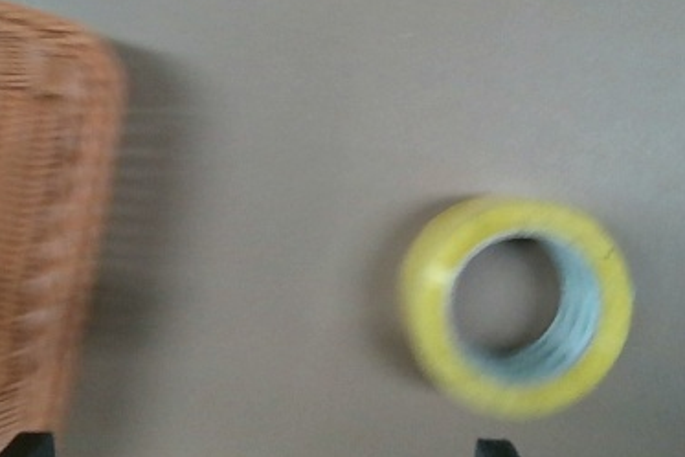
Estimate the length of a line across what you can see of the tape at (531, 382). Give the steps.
Real size ≈ 11.0 cm
Edges: (503, 416), (525, 200)
Apparent size = √((525 - 503)² + (416 - 200)²) = 217 px
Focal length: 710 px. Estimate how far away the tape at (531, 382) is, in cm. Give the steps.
Depth = focal length × real size / apparent size = 710 × 11.0 / 217 = 36.0 cm
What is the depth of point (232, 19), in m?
0.379
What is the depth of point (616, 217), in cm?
39.4
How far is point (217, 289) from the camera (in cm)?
39.1
